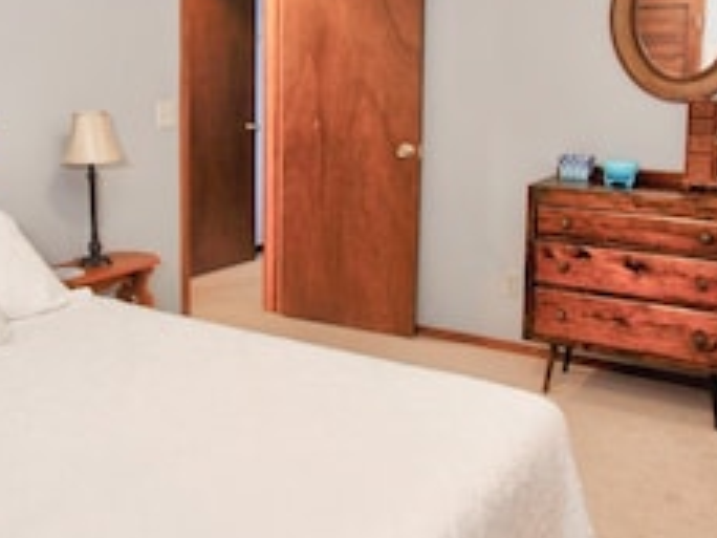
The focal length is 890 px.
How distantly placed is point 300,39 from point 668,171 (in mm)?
1766

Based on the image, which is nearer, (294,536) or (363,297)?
(294,536)

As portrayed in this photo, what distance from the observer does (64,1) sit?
2.98 metres

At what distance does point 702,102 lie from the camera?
11.2ft

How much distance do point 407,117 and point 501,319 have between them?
3.34 ft

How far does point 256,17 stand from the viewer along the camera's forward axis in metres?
5.58

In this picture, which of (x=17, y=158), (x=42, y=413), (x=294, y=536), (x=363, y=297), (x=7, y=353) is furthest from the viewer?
(x=363, y=297)

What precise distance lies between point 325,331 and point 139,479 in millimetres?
2862

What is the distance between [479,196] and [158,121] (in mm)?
1513

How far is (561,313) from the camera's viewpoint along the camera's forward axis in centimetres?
353

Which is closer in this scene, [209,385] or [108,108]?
[209,385]

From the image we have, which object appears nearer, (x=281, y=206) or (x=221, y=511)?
(x=221, y=511)

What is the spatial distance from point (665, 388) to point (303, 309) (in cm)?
170

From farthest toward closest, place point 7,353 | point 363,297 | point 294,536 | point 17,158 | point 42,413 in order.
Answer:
point 363,297, point 17,158, point 7,353, point 42,413, point 294,536

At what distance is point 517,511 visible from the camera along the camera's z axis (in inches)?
65.8

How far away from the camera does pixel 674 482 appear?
3.03 metres

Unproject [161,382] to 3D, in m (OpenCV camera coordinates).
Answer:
(-0.44, 0.24, 1.96)

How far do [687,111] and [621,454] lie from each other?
1339mm

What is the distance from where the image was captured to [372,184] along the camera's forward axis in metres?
4.26

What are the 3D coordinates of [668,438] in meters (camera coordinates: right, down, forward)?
(1.06, 0.57, 3.34)

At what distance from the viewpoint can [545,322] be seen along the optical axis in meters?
3.55

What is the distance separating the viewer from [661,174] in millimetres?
3663

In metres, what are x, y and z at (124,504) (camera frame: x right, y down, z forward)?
(-0.38, 0.37, 1.45)
